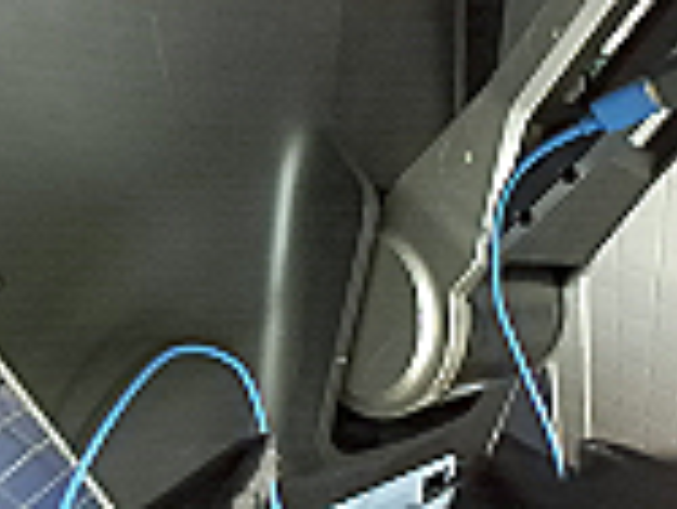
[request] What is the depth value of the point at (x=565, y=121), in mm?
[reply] 268 mm
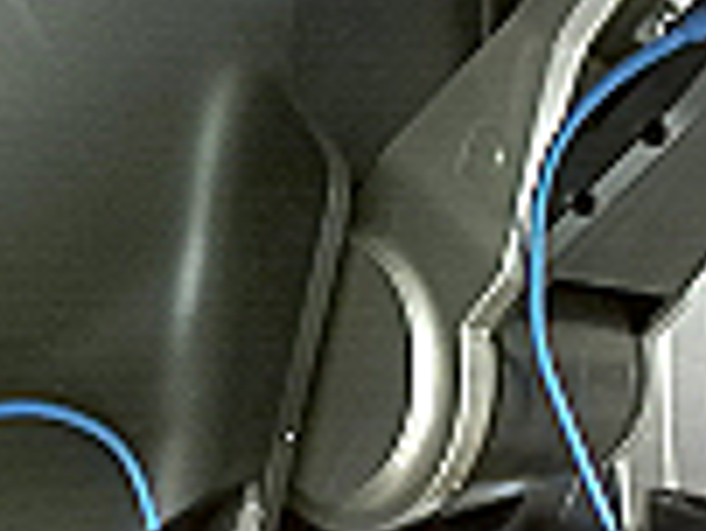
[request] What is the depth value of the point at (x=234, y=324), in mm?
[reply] 251 mm
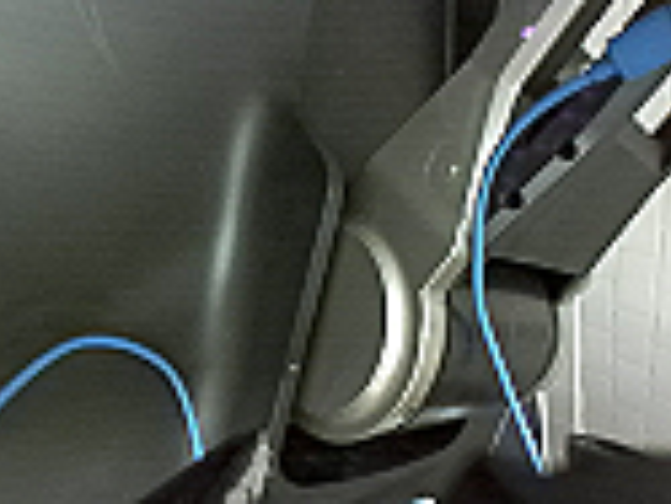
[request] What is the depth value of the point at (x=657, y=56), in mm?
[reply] 151 mm
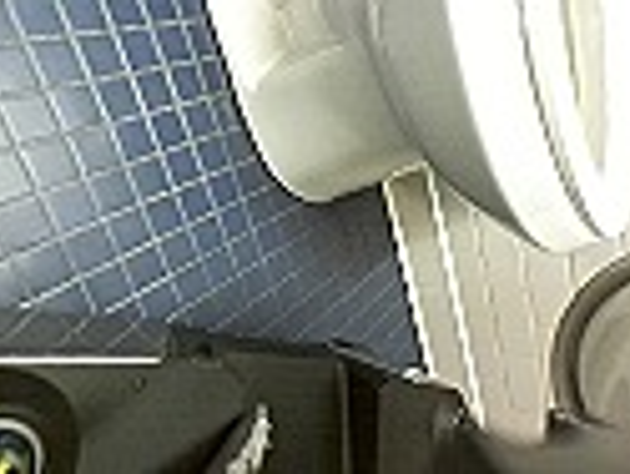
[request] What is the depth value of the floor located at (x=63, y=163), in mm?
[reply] 521 mm
